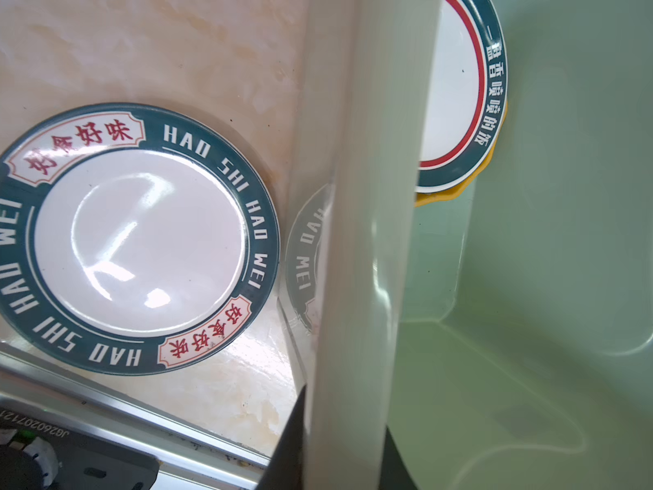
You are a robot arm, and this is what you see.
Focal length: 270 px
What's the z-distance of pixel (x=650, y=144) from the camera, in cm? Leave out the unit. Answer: 17.5
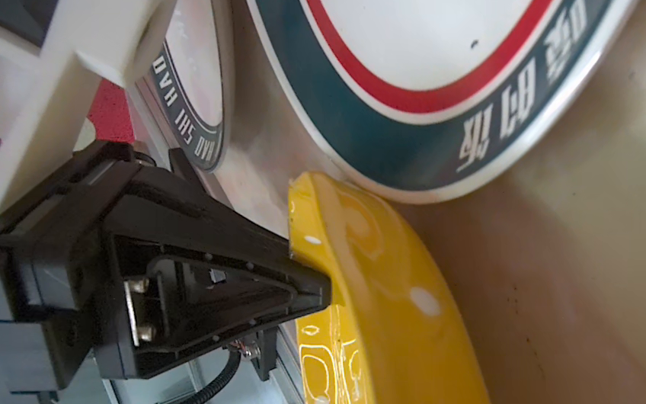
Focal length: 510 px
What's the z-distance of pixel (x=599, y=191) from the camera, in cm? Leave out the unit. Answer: 9.6
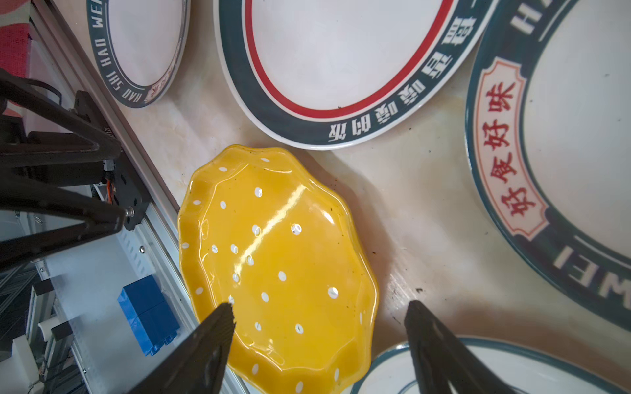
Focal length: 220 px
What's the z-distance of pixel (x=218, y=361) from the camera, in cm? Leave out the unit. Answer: 8.4
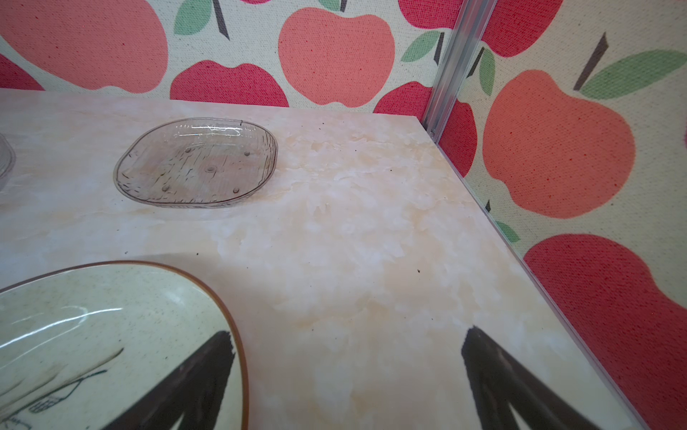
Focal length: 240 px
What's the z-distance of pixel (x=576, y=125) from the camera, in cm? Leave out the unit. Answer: 25.0
